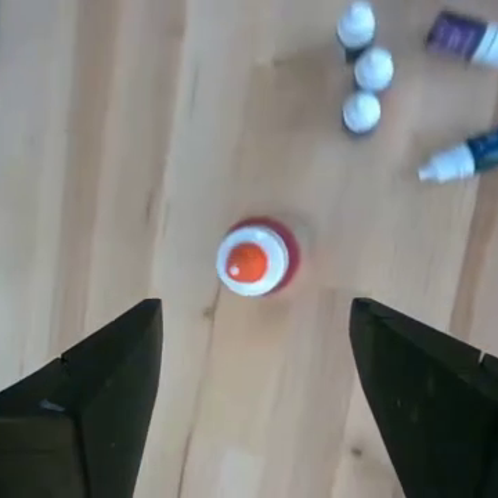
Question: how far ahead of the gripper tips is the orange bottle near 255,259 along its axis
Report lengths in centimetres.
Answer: 6.2 cm

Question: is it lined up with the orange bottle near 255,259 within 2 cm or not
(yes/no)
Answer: Yes

